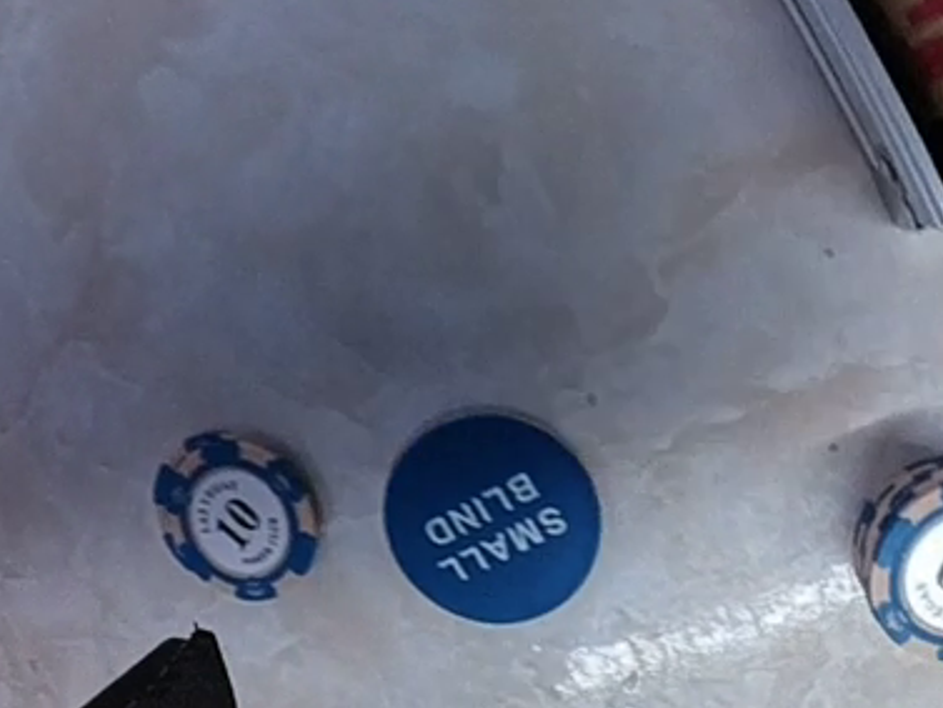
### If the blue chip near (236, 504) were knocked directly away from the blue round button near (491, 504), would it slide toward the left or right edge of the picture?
Left.

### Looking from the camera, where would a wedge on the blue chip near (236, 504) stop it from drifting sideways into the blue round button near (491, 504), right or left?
Right.

